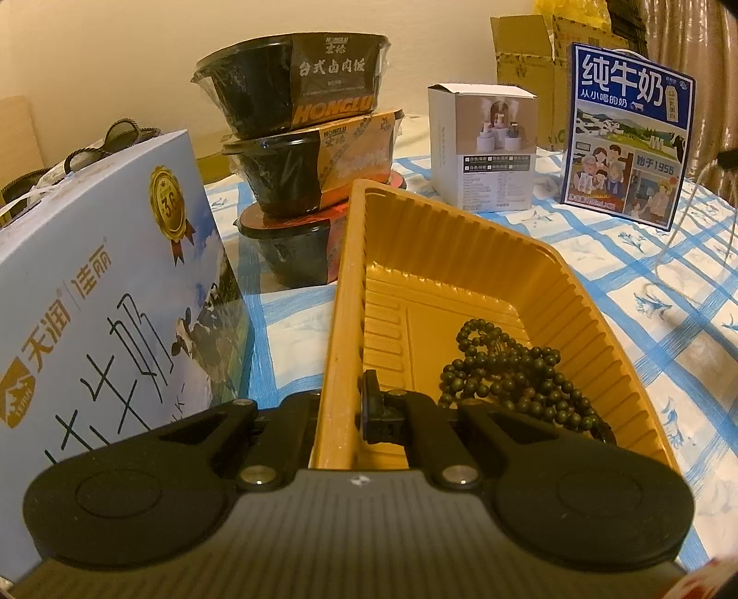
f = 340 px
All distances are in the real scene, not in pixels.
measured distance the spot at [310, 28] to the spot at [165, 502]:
48 inches.
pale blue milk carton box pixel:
[101, 314]
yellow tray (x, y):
[461, 249]
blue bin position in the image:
Not in frame.
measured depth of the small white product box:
17 inches.
